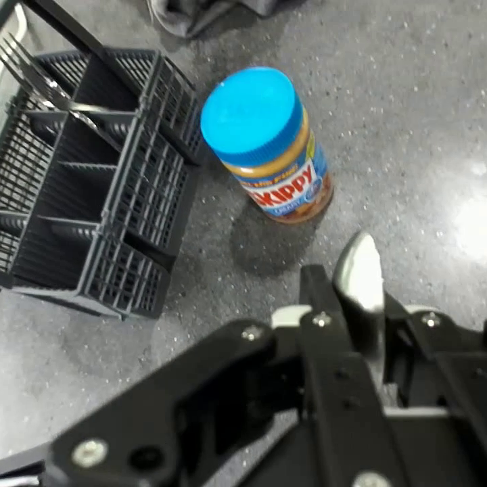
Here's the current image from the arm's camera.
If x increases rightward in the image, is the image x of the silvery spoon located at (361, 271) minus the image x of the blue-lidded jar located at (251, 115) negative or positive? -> positive
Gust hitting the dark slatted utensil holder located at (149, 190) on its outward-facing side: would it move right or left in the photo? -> right
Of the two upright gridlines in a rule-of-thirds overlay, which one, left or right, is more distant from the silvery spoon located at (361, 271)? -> left
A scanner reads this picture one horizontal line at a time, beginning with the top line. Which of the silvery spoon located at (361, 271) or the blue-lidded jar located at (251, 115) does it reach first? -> the blue-lidded jar
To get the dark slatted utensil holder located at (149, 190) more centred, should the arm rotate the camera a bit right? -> no
